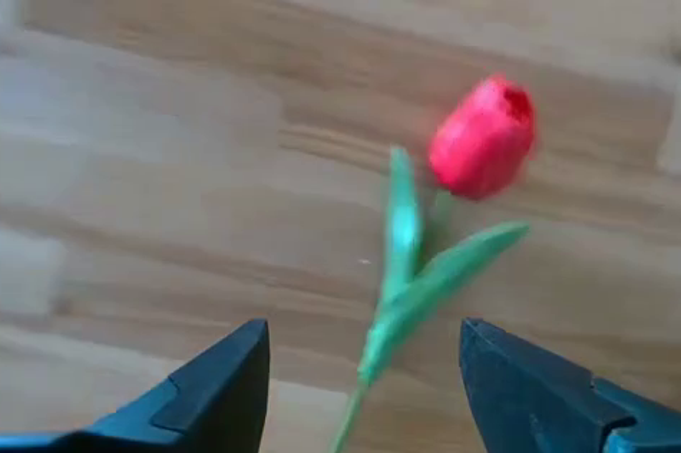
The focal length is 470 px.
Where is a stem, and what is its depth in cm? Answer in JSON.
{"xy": [359, 393], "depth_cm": 22.2}
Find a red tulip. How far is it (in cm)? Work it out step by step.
Pixel: (486, 135)
Edges: (451, 114), (520, 165)
Span in pixels = sqrt((520 - 451)^2 + (165 - 114)^2) = 86 px
Physical span: about 3.4 cm
Distance = focal length * physical span / span in pixels = 470 * 3.4 / 86 = 18.6 cm
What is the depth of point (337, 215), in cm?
20.9
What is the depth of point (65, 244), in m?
0.21
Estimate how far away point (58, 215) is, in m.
0.21
